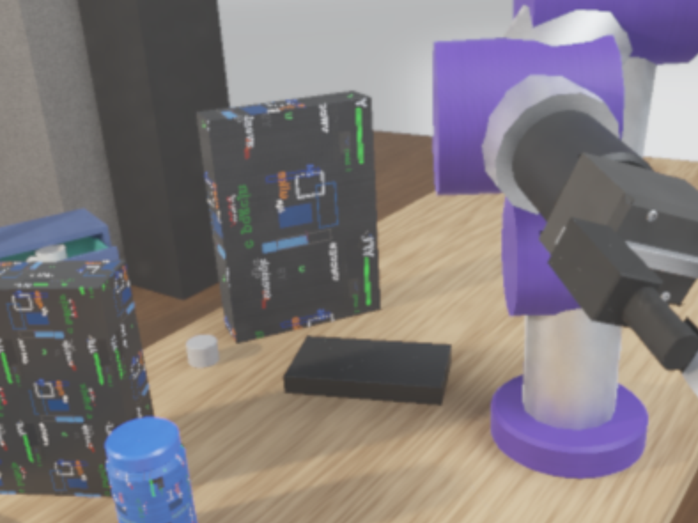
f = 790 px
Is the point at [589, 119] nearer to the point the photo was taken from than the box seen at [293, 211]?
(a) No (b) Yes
b
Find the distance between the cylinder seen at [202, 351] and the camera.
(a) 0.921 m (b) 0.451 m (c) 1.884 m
a
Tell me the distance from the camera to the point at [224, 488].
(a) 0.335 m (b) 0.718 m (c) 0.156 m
b
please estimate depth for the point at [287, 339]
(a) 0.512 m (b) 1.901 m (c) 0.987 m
c
